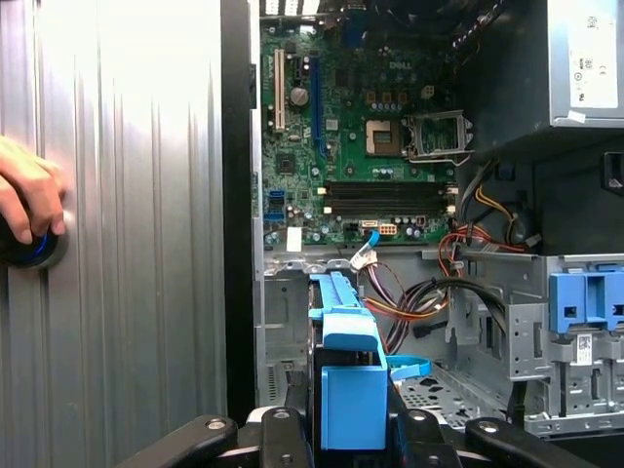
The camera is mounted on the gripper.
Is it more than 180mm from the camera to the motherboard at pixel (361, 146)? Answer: Yes.
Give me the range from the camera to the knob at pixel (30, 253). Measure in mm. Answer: The depth is 375mm.
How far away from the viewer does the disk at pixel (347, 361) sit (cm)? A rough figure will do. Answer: It's 12cm away.
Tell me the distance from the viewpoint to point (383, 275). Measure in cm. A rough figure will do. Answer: The depth is 44cm.
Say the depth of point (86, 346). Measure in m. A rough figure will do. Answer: Point (86, 346) sits about 0.41m away.
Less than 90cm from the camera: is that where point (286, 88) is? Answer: Yes.
